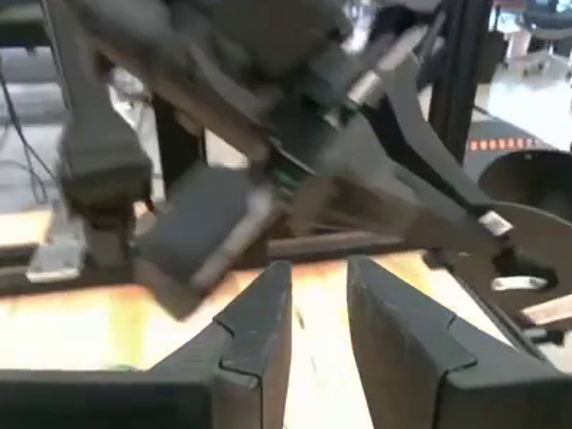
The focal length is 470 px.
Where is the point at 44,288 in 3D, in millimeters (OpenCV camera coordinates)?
(-247, 75, 471)

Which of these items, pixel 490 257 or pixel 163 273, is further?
pixel 490 257

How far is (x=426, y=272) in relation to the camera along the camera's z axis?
51.6 cm

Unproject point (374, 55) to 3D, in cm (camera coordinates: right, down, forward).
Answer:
(3.7, -6.6, 19.4)

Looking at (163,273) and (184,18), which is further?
(184,18)

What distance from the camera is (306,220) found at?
0.192 meters

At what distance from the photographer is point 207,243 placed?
0.474 feet

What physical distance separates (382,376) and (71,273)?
0.458 meters

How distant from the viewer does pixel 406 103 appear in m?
0.188

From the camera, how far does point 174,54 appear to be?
0.595 feet

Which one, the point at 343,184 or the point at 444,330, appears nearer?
the point at 444,330

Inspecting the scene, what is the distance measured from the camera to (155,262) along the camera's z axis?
141mm

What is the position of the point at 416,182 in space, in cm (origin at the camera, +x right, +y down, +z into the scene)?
(5.0, -1.2, 18.1)

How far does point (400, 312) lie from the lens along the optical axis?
0.077 m

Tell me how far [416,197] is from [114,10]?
141mm

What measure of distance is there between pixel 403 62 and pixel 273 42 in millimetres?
57

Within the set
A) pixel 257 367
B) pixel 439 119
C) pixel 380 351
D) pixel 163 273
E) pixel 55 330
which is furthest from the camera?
pixel 439 119

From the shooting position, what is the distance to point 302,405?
36.6 cm

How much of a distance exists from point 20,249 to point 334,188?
46.2 centimetres

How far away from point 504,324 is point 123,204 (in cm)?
38.4

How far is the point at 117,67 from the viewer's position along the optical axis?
20.4 cm

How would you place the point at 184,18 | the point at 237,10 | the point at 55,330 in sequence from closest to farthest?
the point at 237,10 → the point at 184,18 → the point at 55,330

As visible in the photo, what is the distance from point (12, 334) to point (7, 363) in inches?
1.42
